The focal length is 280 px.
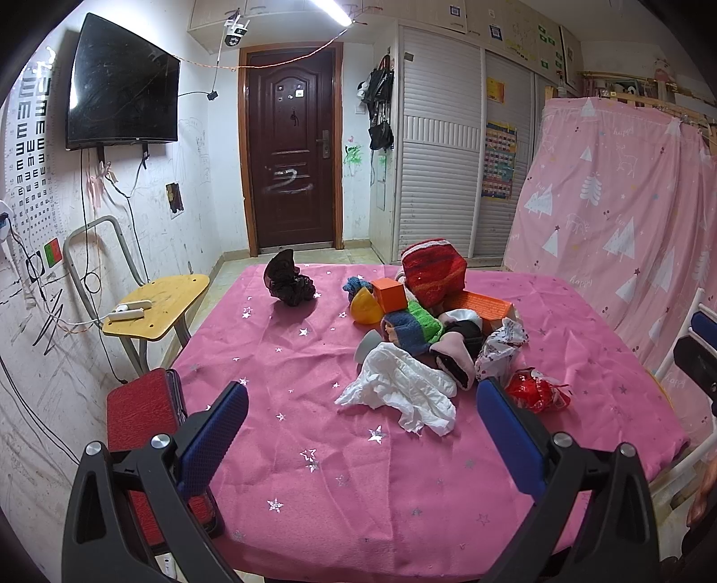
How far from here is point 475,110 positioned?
63.13 inches

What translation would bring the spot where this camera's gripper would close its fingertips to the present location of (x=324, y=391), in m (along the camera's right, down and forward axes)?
(-0.030, 0.036, 0.090)

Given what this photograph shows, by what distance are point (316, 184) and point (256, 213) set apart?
60.4cm

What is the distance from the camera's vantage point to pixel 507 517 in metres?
0.118

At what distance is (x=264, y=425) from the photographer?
18.7 centimetres

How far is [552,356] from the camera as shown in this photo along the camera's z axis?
25.3 cm

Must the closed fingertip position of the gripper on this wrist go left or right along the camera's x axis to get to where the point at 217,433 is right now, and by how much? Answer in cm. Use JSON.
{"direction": "left", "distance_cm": 5.0}

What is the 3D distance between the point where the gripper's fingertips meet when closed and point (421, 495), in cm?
9.4

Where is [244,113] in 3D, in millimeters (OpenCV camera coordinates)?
(-989, -1632, 1766)

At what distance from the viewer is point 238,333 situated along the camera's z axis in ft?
0.929

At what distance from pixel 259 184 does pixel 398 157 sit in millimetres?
1261

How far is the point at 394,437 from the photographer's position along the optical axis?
0.182 metres

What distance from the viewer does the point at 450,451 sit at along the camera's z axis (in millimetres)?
169

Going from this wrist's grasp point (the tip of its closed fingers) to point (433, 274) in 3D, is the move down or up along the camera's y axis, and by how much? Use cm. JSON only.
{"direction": "up", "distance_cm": 6.9}

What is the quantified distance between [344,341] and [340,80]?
8.173 ft

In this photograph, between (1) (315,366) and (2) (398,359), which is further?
(1) (315,366)

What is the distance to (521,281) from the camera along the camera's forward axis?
0.407 meters

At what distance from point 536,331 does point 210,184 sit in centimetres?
257.1

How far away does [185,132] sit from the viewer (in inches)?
52.34

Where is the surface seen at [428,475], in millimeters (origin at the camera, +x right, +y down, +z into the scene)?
(45, 112, 154)

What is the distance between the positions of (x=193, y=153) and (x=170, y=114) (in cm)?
64.3

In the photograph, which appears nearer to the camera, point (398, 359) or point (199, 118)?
point (398, 359)

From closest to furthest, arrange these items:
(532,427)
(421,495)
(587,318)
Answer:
(532,427), (421,495), (587,318)

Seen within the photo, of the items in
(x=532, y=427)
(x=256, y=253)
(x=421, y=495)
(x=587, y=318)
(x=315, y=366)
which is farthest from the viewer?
(x=256, y=253)

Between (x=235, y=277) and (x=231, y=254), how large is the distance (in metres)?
0.458

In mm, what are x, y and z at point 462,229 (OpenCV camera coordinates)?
(852, -636, 2123)

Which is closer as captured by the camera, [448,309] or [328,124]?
[448,309]
